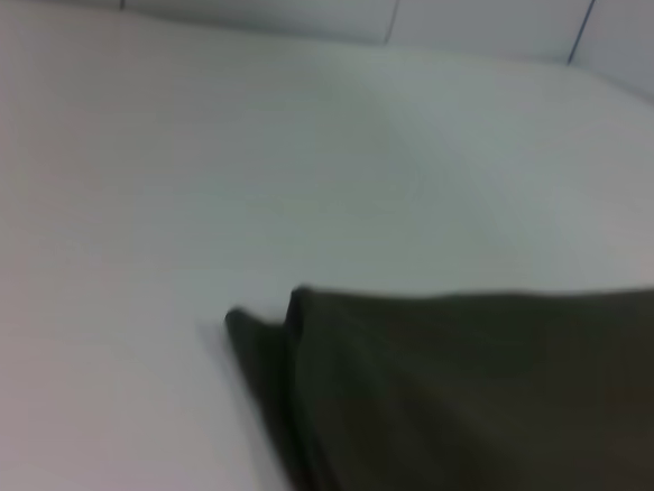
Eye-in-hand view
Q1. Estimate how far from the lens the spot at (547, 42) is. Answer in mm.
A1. ~1186 mm

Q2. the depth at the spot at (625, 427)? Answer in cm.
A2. ~36.2 cm

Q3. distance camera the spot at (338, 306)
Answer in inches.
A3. ~13.4 in

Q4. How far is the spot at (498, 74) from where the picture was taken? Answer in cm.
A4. ~103.2 cm

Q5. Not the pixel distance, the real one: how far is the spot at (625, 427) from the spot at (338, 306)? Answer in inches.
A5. ~6.4 in

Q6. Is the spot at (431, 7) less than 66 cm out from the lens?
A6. No

